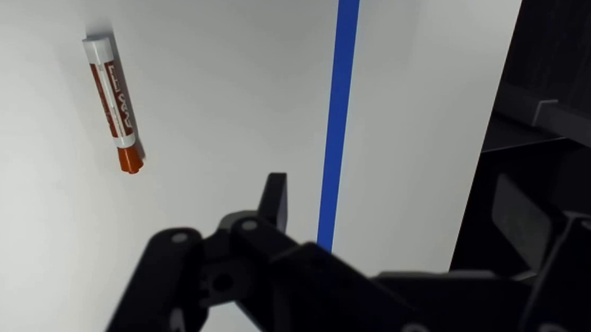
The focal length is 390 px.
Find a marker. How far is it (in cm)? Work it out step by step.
Pixel: (96, 44)
Opposite edges: (95, 37), (134, 173)
Span in pixels = sqrt((134 - 95)^2 + (173 - 37)^2) = 141 px
Actual span: about 11.9 cm
Distance = focal length * actual span / span in pixels = 390 * 11.9 / 141 = 32.9 cm
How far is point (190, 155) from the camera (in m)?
0.377
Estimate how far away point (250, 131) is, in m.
0.394
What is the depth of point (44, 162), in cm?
32.6
